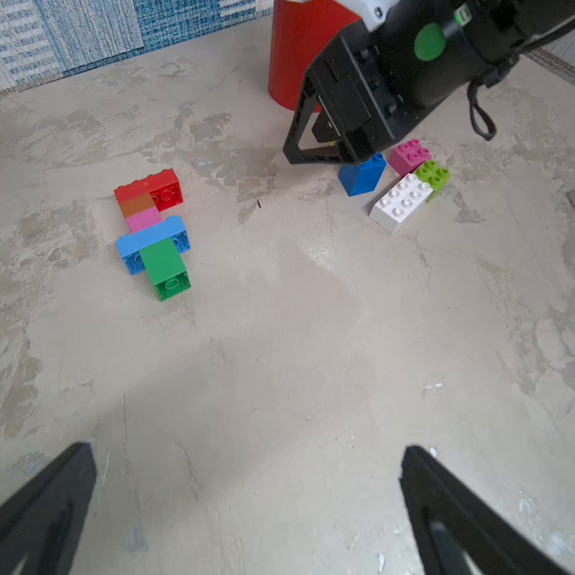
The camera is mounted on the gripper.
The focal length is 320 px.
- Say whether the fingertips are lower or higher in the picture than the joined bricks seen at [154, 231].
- lower
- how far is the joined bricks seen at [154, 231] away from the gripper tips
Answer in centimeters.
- 24.0 centimeters
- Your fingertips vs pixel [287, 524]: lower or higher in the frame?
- higher
